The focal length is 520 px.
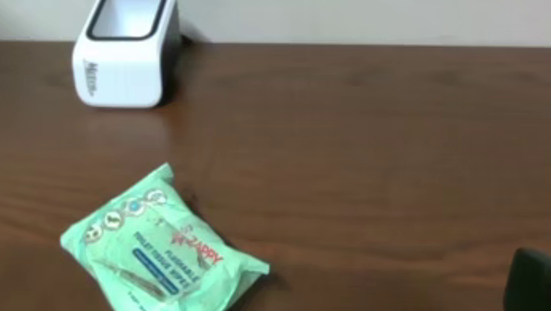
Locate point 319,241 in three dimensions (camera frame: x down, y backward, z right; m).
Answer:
(0.055, -0.346, 0.028)

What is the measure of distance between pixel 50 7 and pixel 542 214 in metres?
0.567

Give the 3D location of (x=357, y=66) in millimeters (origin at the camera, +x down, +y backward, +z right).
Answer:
(-95, -550, 86)

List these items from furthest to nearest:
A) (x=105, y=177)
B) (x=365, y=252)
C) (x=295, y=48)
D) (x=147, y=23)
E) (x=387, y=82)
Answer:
(x=295, y=48) → (x=387, y=82) → (x=147, y=23) → (x=105, y=177) → (x=365, y=252)

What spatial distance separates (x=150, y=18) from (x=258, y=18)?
0.489ft

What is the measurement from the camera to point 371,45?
0.594 m

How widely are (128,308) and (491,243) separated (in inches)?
8.88

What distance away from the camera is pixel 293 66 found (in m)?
0.555

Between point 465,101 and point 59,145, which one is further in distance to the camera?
point 465,101

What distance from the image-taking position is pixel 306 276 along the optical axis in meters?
0.322

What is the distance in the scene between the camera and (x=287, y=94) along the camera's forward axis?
0.506 metres

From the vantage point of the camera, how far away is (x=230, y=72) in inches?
21.64

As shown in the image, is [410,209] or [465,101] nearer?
[410,209]

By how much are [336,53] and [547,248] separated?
311mm

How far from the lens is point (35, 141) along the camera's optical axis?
45.0 cm

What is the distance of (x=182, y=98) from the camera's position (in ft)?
1.659

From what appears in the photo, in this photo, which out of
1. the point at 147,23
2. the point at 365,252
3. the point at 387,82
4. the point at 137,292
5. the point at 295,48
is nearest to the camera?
the point at 137,292

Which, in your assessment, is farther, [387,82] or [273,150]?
[387,82]

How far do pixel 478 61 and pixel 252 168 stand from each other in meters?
0.291

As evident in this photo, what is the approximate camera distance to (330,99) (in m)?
0.495

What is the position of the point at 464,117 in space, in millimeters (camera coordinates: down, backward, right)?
(-34, -464, 164)

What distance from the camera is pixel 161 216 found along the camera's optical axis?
1.021 feet

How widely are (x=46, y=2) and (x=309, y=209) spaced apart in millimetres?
449
